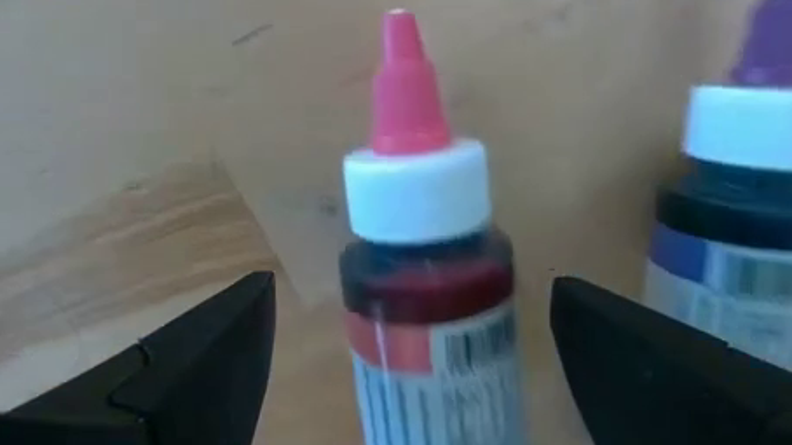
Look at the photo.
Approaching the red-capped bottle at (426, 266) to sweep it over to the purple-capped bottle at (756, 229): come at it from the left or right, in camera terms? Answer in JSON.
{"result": "left"}

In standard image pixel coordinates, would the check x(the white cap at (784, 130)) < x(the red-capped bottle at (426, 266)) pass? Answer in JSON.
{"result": "no"}

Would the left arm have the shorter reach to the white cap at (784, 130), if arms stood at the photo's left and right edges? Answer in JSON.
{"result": "no"}

